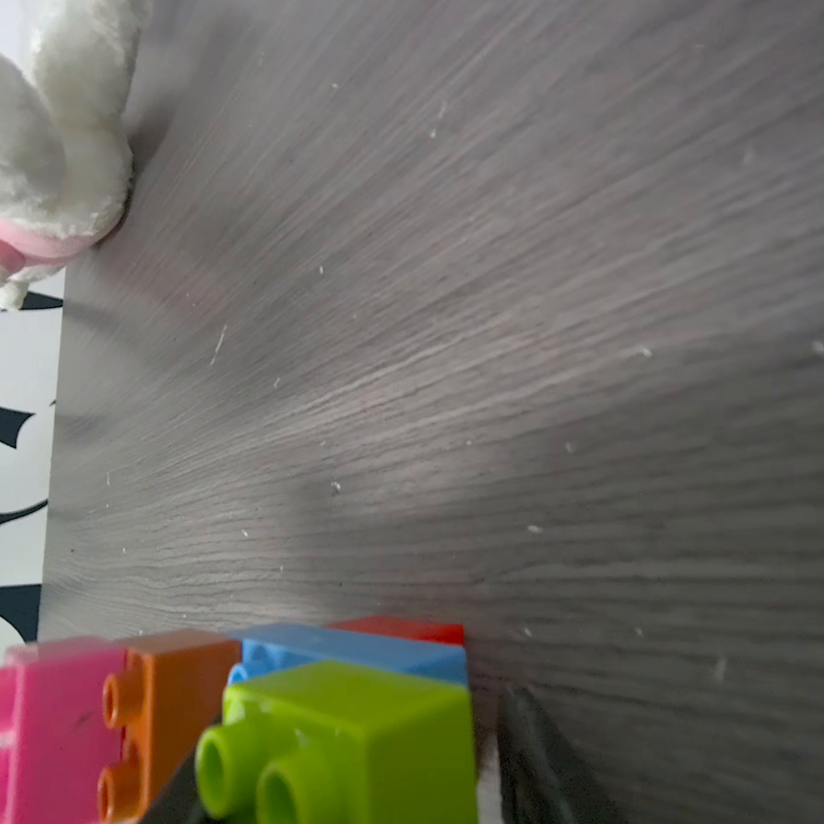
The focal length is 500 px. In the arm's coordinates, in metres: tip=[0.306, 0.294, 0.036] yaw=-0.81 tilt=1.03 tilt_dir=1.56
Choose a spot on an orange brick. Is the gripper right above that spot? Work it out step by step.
Orange brick: at (163, 694)
Where the gripper would land: (473, 687)
Error right in the image ≈ -0.028 m
Error up in the image ≈ 0.003 m
Image right, in the arm's axes = (cos(yaw), sin(yaw)) = (cos(-0.81), sin(-0.81)) = (0.689, -0.724)
Image up, in the arm's axes = (-sin(yaw), cos(yaw)) = (0.724, 0.689)
Move = error right × image right + error up × image up = -0.028 × (0.689, -0.724) + 0.003 × (0.724, 0.689) = (-0.017, 0.022) m
New position = tip + move = (0.306, 0.294) + (-0.017, 0.022) = (0.289, 0.316) m
Distance to move = √((-0.017)² + 0.022²) = 0.028 m
Lined up (within 0.02 m)? 0.028 ≥ 0.02, so no
